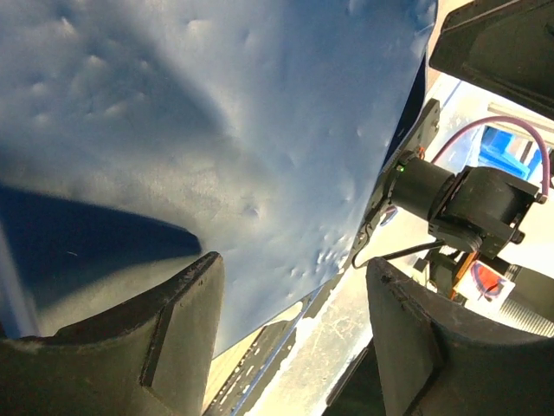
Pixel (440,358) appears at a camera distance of 2.6 inches.
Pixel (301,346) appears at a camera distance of 19.6 inches.
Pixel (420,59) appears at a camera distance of 6.9 inches.
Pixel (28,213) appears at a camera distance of 3.9 inches.
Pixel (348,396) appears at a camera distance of 34.3 inches.
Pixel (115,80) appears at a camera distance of 3.9 inches.
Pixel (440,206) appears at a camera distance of 15.6 inches.
